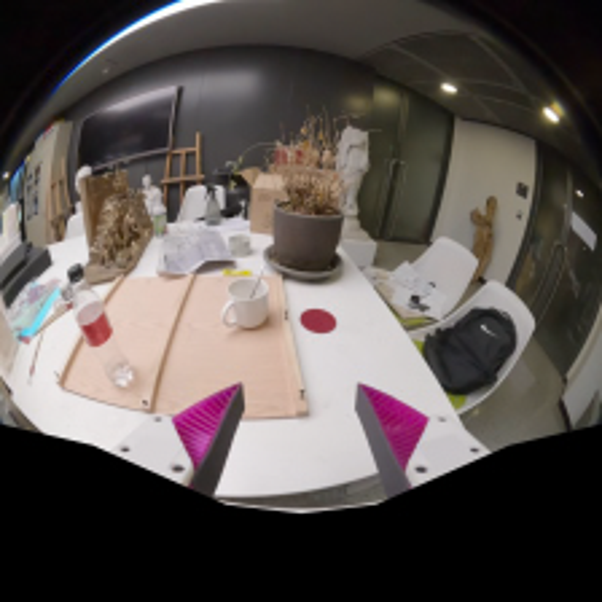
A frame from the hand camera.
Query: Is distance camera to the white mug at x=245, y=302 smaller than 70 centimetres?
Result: Yes.
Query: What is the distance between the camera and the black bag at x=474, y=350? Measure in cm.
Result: 72.0 centimetres.
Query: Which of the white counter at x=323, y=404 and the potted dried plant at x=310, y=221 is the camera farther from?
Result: My answer is the potted dried plant.
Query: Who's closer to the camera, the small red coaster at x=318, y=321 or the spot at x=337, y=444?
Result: Closer: the spot at x=337, y=444
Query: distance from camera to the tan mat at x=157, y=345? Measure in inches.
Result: Its depth is about 17.0 inches.
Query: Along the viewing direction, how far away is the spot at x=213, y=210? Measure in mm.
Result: About 1032 millimetres from the camera.
